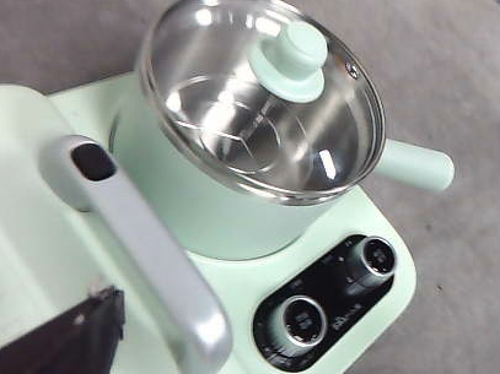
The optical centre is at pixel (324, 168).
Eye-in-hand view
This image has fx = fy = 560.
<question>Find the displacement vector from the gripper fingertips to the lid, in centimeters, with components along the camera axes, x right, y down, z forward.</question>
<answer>(-0.6, -5.7, 25.3)</answer>
